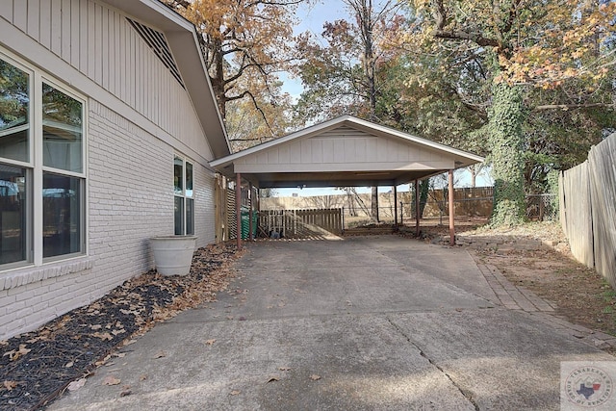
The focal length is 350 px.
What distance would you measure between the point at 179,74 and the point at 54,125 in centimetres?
516

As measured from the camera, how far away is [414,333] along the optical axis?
12.6 ft

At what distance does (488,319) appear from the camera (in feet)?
14.2

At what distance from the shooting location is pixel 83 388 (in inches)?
108

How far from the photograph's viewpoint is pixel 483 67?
54.8ft

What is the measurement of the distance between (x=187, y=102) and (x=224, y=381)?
8.33 meters

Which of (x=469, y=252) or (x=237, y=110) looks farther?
(x=237, y=110)

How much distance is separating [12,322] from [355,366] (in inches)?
128

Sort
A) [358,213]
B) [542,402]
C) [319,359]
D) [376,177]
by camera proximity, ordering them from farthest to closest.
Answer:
[358,213], [376,177], [319,359], [542,402]

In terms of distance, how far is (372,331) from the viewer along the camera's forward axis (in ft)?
12.8

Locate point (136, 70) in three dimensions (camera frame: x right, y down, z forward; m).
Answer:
(-3.12, -2.44, 6.29)

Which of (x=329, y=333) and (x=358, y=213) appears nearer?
(x=329, y=333)

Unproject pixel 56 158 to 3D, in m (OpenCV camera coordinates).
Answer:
(-3.01, -0.56, 4.15)

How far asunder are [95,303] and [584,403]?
205 inches

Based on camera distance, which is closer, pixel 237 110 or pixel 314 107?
pixel 314 107

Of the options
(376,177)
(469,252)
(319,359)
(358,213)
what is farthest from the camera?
(358,213)

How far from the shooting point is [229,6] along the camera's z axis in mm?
15484

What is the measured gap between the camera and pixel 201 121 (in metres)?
11.1

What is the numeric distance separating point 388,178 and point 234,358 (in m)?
13.8

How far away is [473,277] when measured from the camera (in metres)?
6.70

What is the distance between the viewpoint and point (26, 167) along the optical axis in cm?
362

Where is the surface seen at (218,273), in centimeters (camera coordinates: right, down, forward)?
(-185, 140, 712)

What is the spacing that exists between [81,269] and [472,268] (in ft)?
23.5
